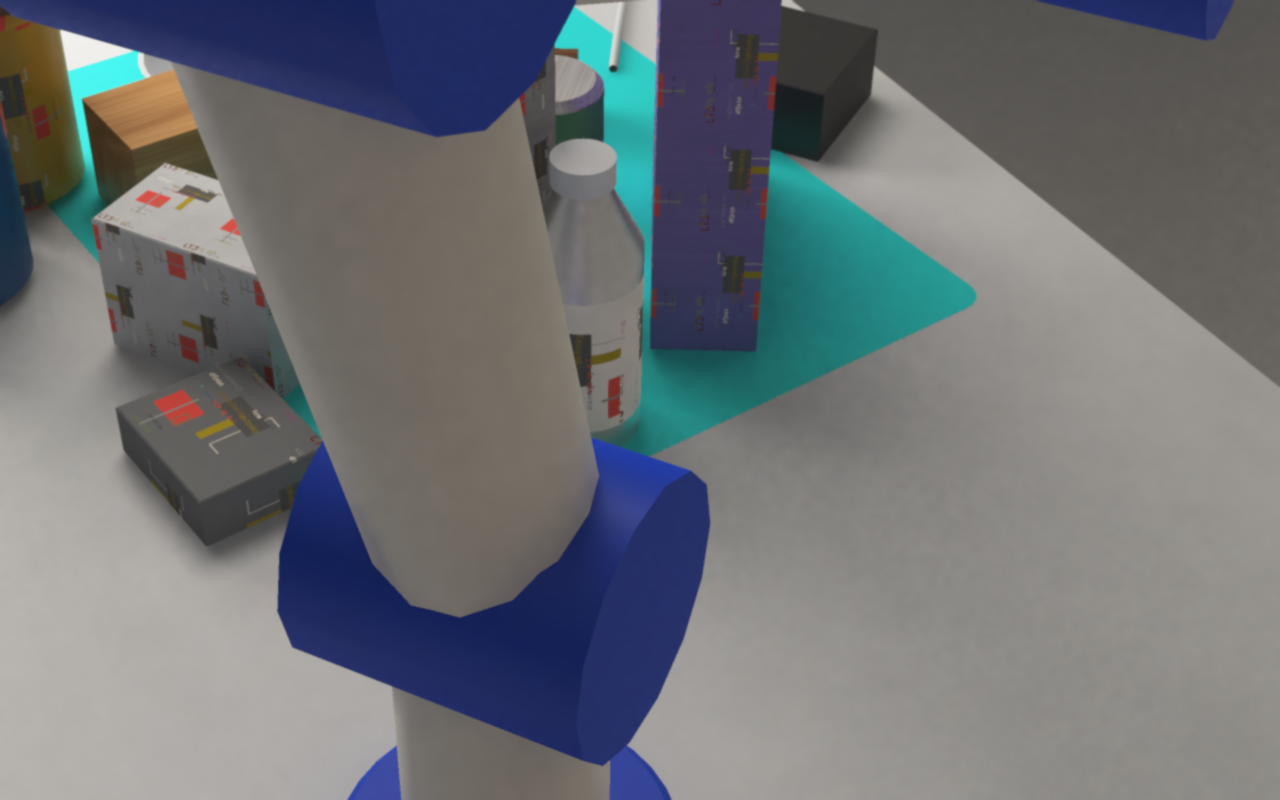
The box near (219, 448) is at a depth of 92.5 centimetres.
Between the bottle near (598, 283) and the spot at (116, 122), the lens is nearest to the bottle near (598, 283).
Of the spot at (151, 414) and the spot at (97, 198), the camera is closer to the spot at (151, 414).
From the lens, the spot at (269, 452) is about 92.3 centimetres away.
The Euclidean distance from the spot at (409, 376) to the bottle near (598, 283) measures 39.6 centimetres.
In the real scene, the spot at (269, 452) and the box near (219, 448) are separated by 2.3 centimetres, point to point.
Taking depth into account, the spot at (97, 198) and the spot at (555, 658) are 62.8 centimetres apart.
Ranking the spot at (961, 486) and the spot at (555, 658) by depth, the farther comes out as the spot at (961, 486).
